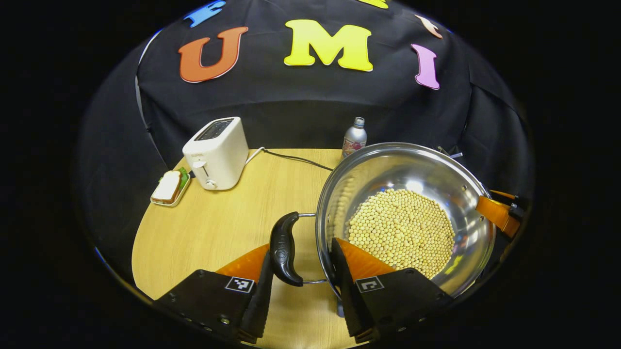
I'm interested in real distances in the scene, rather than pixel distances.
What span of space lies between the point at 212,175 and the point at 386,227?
0.399m

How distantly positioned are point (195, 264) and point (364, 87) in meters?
0.826

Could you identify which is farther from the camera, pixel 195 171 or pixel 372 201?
pixel 195 171

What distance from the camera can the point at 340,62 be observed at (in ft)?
1.348

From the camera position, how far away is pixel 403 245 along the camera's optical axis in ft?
0.559

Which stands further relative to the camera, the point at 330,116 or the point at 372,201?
the point at 330,116

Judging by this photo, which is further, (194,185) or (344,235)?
(194,185)

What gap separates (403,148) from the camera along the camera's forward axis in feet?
0.657

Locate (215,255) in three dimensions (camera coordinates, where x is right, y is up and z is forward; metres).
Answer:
(-0.198, -0.186, 0.245)

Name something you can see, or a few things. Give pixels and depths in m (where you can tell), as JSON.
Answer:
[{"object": "steel pot", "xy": [407, 169], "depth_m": 0.220}, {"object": "wooden table", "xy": [214, 232], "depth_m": 0.288}, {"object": "sandwich tray", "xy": [169, 187]}, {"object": "cable", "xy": [288, 156]}, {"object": "white toaster", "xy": [215, 152], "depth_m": 0.308}]

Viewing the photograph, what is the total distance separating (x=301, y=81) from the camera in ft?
1.537

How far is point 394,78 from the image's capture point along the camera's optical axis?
0.450 metres

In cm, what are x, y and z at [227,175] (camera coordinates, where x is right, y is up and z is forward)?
(-21.3, 0.6, 36.8)

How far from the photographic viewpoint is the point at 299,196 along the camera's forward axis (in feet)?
1.292

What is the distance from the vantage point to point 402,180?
0.230 metres

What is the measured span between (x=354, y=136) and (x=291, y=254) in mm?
343

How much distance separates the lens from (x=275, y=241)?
4.75 inches

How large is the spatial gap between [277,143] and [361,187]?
0.522 meters
